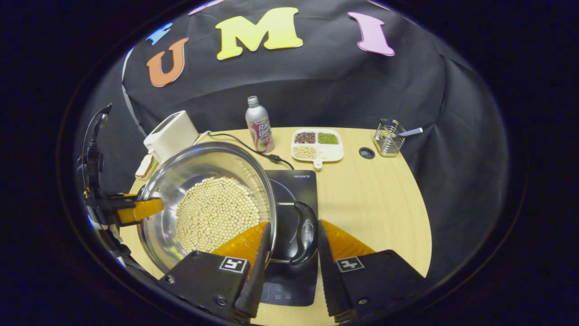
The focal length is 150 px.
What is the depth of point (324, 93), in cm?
52.9
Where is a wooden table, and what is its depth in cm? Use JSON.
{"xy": [375, 203], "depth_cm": 29.9}
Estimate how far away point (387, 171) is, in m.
0.36
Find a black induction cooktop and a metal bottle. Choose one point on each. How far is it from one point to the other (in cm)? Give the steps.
Black induction cooktop: pixel (289, 276), depth ~ 16.9 cm
Metal bottle: pixel (258, 124), depth ~ 38.0 cm
Gap across the image ~ 33.6 cm
Depth gap = 38.0 - 16.9 = 21.1 cm
Distance = sqrt(gap across the image**2 + depth gap**2) = sqrt(33.6**2 + 21.1**2) = 39.7 cm
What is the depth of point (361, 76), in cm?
43.4
